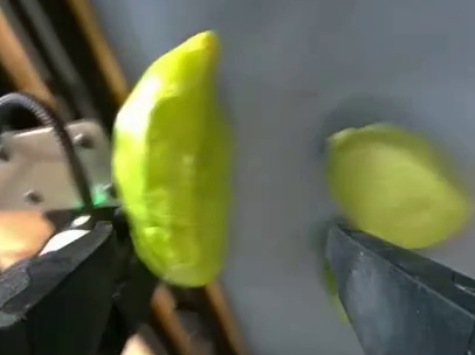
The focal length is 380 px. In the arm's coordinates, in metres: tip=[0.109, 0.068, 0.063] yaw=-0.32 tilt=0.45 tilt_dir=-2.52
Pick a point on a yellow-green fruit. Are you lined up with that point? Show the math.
Yellow-green fruit: pixel (401, 197)
Where the gripper would land: (262, 104)
Error right in the image ≈ 0.062 m
Error up in the image ≈ -0.022 m
Image right, in the arm's axes = (cos(yaw), sin(yaw)) = (cos(-0.32), sin(-0.32)) = (0.949, -0.315)
Image up, in the arm's axes = (-sin(yaw), cos(yaw)) = (0.315, 0.949)
Move = error right * image right + error up * image up = 0.062 * (0.949, -0.315) + (-0.022) * (0.315, 0.949) = (0.052, -0.040) m
New position = tip + move = (0.109, 0.068) + (0.052, -0.040) = (0.161, 0.028) m
Distance to move = sqrt(0.052^2 + (-0.040)^2) = 0.066 m
Lined up (within 0.02 m)? 0.066 >= 0.02, so no
